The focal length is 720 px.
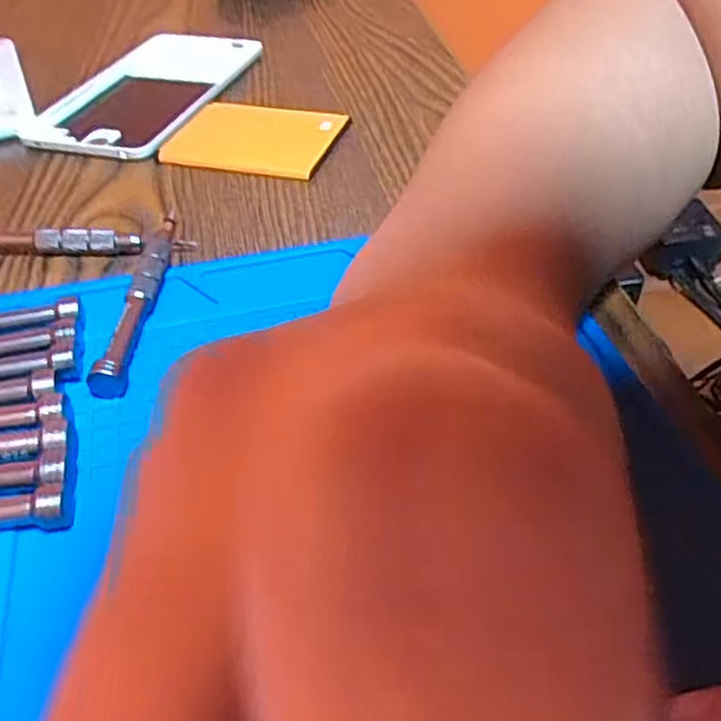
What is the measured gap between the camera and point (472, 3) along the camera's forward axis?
748 millimetres

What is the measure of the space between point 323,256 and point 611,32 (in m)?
0.132

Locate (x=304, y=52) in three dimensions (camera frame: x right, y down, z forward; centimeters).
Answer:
(-3.6, -19.9, 46.2)

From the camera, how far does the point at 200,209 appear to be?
31.6cm

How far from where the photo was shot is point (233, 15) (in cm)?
54.4

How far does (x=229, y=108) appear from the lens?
1.256 ft

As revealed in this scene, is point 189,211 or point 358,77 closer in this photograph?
point 189,211

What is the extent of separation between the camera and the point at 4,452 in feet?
0.671

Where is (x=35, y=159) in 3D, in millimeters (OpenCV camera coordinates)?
(-163, -101, 358)

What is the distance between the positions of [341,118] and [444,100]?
0.064m

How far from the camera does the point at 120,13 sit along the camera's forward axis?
551 millimetres

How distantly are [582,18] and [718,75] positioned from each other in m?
0.061

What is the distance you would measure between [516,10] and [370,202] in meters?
0.490

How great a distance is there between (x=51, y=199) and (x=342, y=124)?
14.7 centimetres

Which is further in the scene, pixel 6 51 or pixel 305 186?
pixel 6 51

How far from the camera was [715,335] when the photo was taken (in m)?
0.687

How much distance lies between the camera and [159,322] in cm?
25.7

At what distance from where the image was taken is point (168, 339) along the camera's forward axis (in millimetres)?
250

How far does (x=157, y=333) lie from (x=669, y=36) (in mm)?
210

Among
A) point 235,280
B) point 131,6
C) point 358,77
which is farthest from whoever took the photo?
point 131,6

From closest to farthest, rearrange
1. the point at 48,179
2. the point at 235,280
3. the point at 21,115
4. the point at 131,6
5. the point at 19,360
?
the point at 19,360 → the point at 235,280 → the point at 48,179 → the point at 21,115 → the point at 131,6

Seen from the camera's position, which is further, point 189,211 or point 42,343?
point 189,211

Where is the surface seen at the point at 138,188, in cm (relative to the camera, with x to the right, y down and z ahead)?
(-10.3, -8.0, 33.2)
